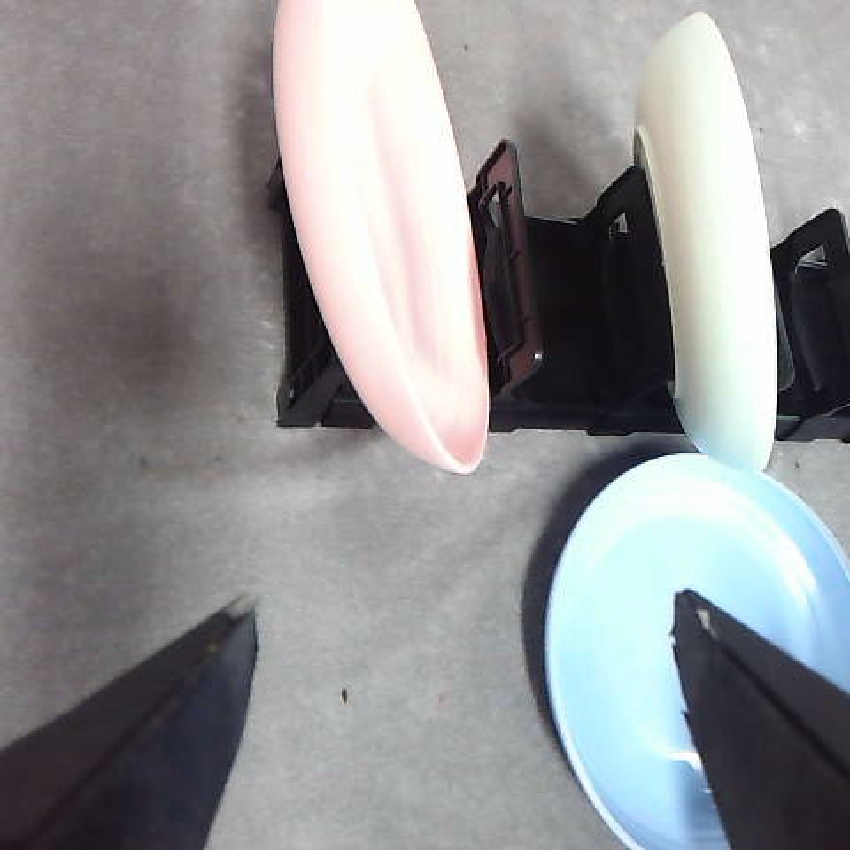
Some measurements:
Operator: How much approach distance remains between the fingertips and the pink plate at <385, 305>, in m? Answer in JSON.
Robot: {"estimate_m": 0.114}
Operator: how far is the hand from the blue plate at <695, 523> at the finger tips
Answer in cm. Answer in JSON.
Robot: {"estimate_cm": 33.1}
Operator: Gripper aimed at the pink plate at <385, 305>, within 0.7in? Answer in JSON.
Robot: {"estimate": false}
